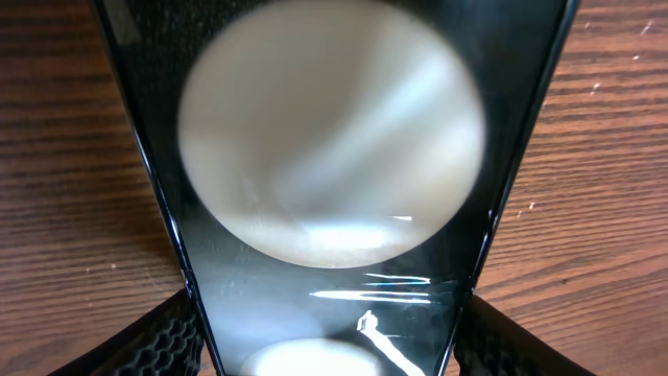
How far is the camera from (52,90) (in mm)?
62

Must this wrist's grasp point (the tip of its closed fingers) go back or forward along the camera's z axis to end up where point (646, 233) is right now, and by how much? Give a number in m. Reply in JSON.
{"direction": "forward", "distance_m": 0.029}

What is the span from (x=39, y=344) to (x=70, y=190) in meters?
0.07

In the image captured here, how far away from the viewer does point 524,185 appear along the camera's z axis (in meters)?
0.10

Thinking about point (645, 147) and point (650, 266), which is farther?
point (650, 266)

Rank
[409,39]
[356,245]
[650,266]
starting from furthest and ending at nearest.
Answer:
[650,266] > [356,245] > [409,39]

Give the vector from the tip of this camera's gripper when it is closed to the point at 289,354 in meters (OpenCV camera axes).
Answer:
(-0.012, 0.014, 0.001)

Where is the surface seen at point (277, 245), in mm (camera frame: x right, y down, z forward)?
(-13, 13, 77)

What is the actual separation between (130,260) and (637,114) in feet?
0.46

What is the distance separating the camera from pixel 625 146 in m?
0.10

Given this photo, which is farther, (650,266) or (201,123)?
(650,266)

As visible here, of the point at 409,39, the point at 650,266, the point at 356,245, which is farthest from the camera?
the point at 650,266

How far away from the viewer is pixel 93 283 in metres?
0.09

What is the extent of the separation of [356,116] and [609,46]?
2.43 inches

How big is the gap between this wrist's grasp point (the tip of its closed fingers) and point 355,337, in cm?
1.0

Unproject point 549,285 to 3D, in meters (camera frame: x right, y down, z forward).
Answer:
(0.085, 0.039, 0.134)

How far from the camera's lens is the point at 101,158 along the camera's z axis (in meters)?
0.07

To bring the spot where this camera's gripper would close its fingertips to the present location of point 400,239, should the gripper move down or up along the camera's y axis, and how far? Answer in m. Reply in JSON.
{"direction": "up", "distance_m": 0.022}

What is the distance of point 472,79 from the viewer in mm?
62

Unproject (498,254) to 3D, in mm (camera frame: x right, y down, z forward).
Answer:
(56, 22, 115)

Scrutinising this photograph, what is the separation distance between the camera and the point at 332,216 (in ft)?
0.24

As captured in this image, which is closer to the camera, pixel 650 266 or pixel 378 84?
pixel 378 84

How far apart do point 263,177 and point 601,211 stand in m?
0.11

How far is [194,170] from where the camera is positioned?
67mm

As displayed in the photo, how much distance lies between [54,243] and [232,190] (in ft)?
0.17

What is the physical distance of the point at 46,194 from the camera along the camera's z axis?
0.07 metres

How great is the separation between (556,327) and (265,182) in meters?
0.16
